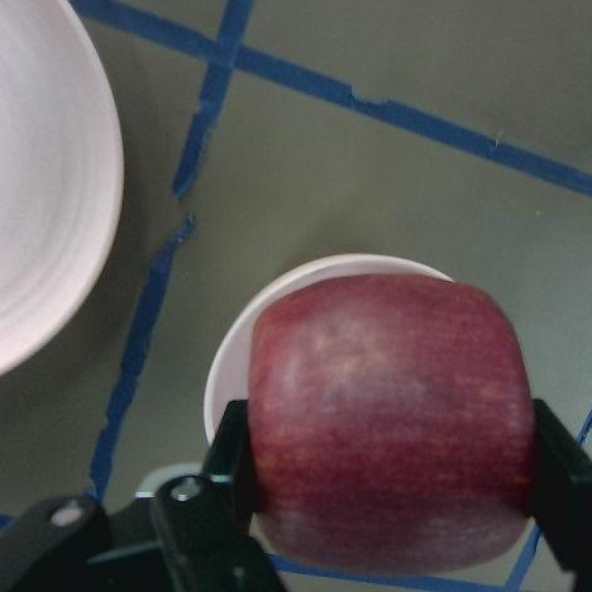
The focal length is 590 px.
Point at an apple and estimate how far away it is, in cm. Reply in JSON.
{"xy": [392, 420], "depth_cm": 12.3}
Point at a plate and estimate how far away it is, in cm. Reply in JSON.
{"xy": [24, 152], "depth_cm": 23.1}
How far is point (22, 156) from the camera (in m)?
0.231
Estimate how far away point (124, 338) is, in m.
0.263
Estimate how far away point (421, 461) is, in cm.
12.3
